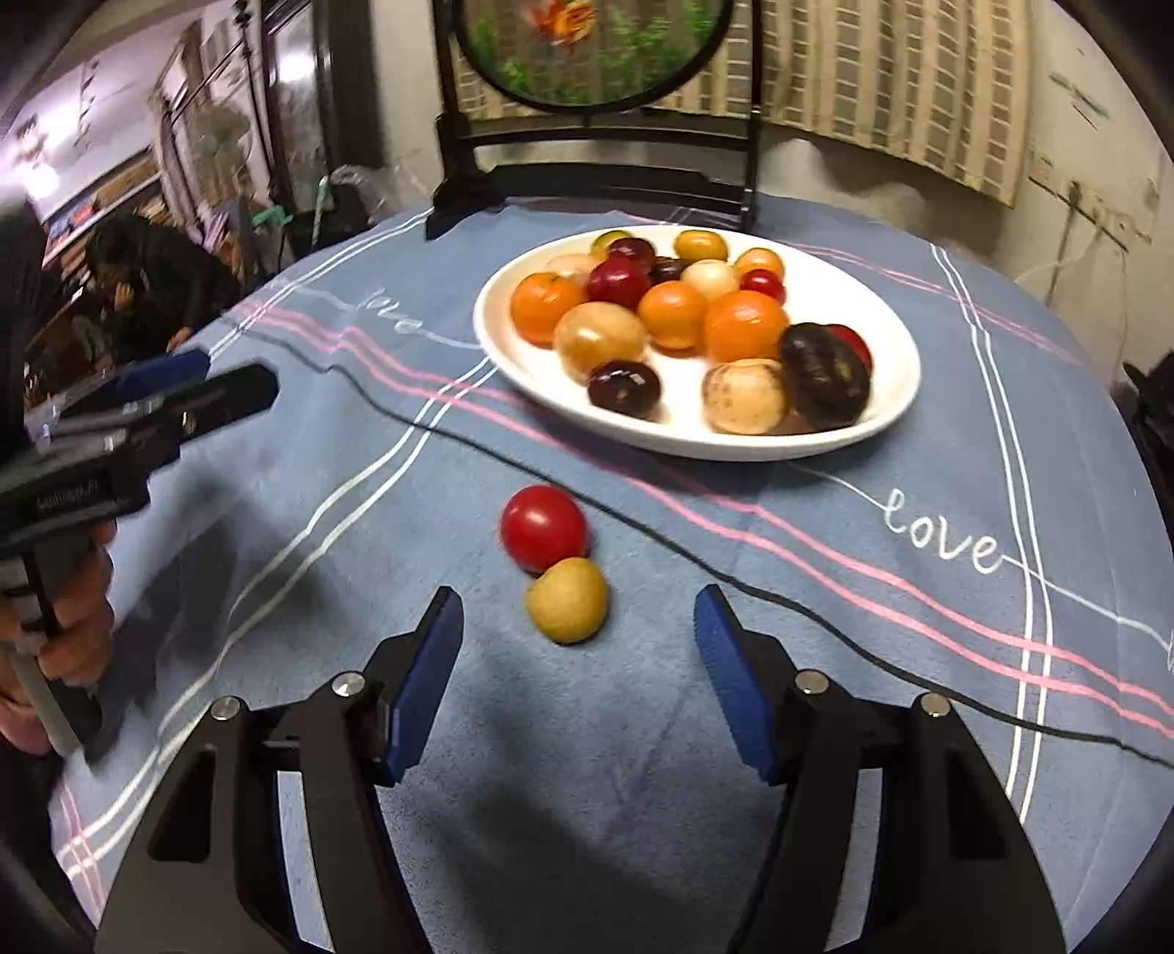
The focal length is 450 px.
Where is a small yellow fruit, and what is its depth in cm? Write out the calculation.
Pixel: (567, 600)
Opposite edges: (535, 625), (606, 579)
Size in pixels = √((606 - 535)² + (625 - 579)²) = 85 px
Real size ≈ 2.6 cm
Distance from the camera = focal length × real size / size in pixels = 450 × 2.6 / 85 = 13.8 cm
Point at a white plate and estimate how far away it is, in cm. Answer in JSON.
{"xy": [892, 412], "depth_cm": 15.6}
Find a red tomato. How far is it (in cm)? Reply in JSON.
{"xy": [544, 527], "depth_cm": 14.8}
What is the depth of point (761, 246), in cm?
27.2
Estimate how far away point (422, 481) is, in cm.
19.5
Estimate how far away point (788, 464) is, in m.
0.185
